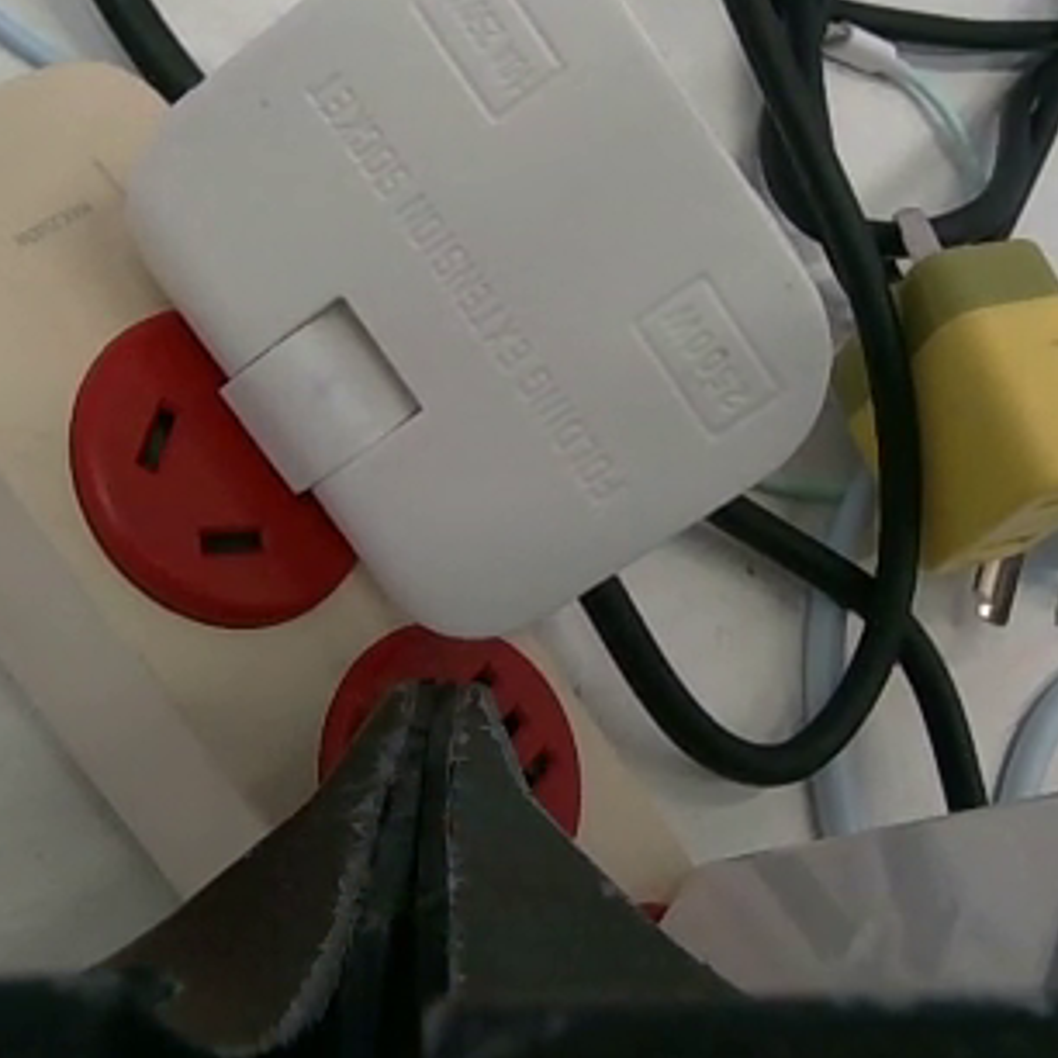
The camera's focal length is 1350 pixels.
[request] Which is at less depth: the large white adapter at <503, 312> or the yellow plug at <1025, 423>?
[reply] large white adapter
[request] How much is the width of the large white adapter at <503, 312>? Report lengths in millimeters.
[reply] 54
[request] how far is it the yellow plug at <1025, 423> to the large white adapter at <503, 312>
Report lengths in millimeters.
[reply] 118
